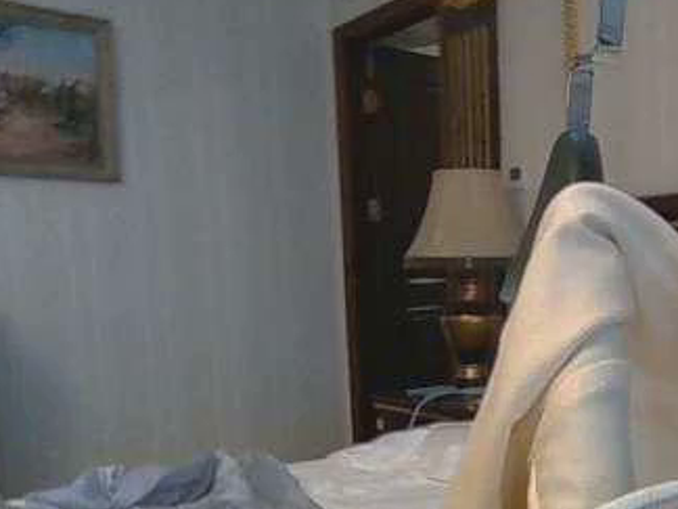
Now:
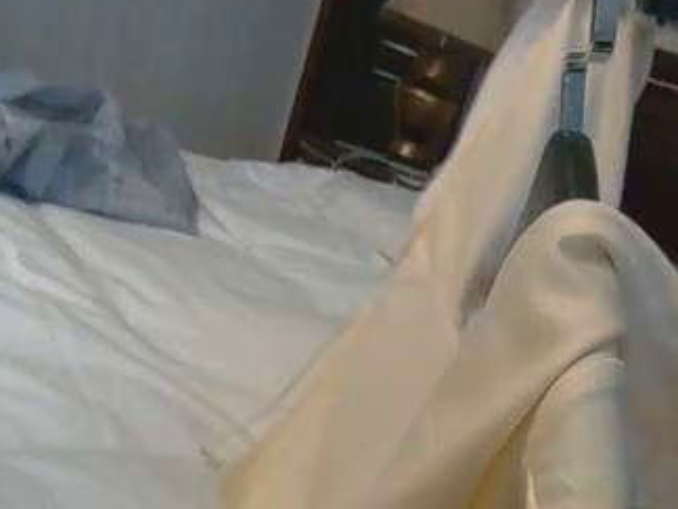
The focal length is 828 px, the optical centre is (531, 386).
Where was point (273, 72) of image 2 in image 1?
[322, 348]
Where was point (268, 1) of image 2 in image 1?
[299, 289]
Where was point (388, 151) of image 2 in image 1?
[455, 380]
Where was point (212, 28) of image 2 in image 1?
[258, 332]
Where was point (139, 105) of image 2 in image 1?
[217, 425]
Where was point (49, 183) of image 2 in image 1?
out of view
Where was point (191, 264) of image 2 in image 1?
out of view
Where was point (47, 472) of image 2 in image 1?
out of view
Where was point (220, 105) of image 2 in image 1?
[286, 396]
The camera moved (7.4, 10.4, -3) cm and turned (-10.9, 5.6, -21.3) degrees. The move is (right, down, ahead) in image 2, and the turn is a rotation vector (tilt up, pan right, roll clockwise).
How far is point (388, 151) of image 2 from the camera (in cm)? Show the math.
Match in image 1: (455, 380)
Lens distortion: small
Without the rotation = (455, 380) rotated by (10.9, -5.6, 21.3) degrees = (409, 179)
Disparity in y = 179 − 151 = 28 px
Pixels from centre = 179 − 386 = -207 px
Depth = (focal length × move down − pixels from centre × move ahead) / disparity = (828 × 10.4 − (-207) × (-3)) / 28 = (8611.2 − 621) / 28 = 7990.2 / 28 = 285.4 cm
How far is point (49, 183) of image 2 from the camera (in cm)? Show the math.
Match in image 1: out of view, so can't triangulate
Estimated depth ≈ 101.6 cm
